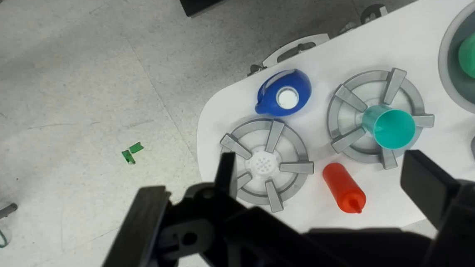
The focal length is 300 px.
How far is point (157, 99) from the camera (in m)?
0.912
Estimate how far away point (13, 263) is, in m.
1.048
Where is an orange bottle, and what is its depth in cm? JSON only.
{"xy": [348, 193], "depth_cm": 36.7}
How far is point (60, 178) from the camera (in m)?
0.975
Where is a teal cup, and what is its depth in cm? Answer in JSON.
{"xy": [388, 123], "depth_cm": 38.6}
